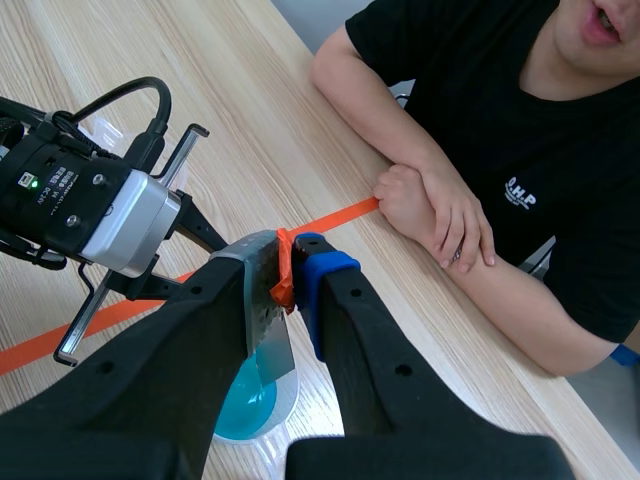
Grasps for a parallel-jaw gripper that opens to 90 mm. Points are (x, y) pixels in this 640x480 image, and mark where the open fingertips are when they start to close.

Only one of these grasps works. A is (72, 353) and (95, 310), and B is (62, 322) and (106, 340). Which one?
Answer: B

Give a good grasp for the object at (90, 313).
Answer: [[62, 317], [110, 337]]

